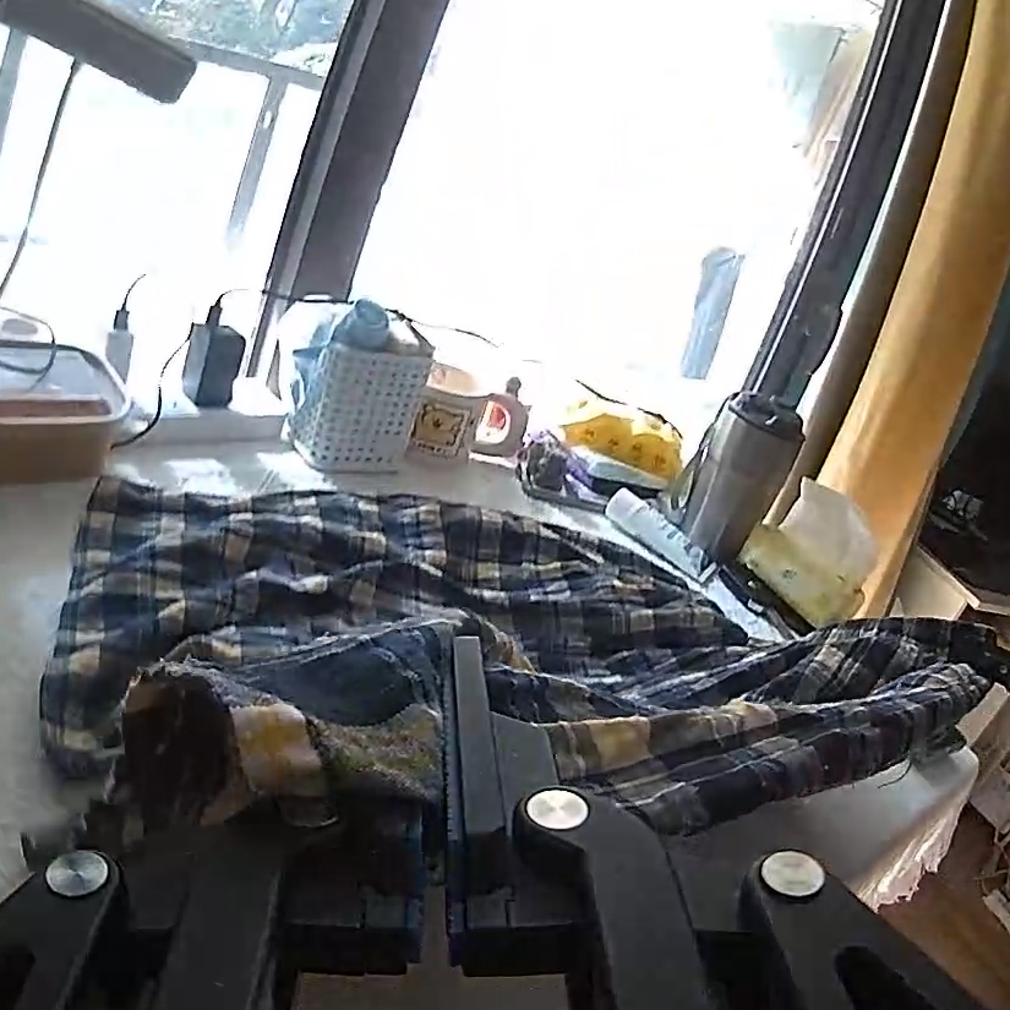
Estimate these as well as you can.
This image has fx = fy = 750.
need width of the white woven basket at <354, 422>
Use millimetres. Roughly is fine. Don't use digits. Ninety-five millimetres.
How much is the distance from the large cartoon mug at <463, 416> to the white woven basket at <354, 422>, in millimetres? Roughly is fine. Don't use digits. One hundred nineteen millimetres.
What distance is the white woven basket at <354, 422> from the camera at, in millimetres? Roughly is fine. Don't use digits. Six hundred thirty-seven millimetres.
